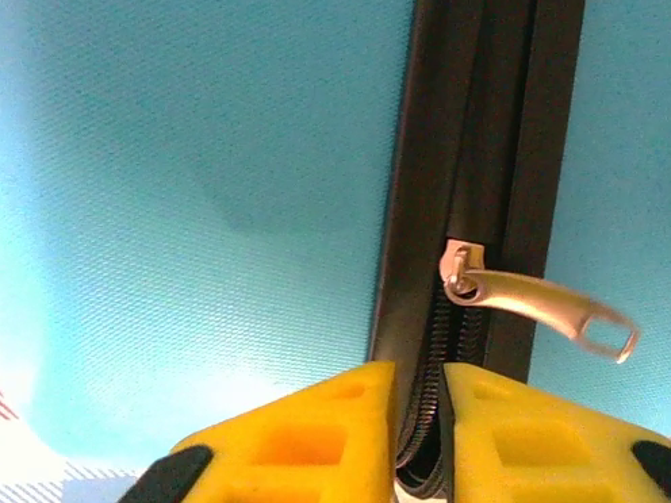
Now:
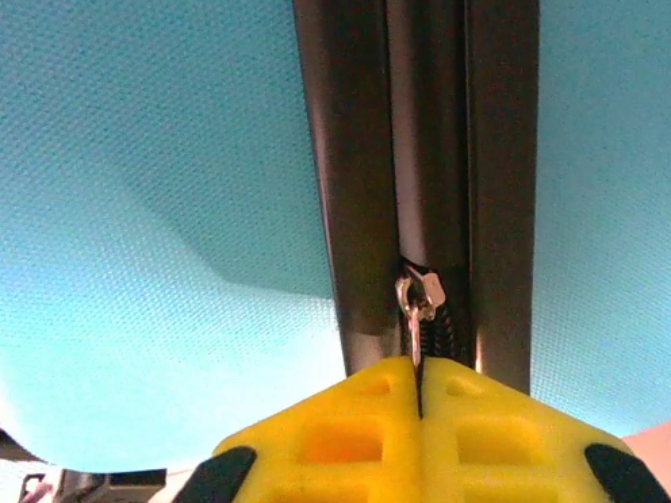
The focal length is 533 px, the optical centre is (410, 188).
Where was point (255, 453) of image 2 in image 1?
on the gripper
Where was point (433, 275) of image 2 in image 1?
moved
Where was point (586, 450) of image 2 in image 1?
on the gripper
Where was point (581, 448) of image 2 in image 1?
on the gripper
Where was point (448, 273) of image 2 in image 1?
moved
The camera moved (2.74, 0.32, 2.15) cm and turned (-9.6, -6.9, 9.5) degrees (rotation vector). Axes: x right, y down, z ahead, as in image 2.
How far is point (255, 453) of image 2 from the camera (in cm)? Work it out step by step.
Match in image 1: it moves with the camera, so can't triangulate
Depth by eye ≈ 6.3 cm
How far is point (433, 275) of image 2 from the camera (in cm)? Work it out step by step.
Match in image 1: it moved, so can't triangulate
Depth by eye ≈ 9.6 cm
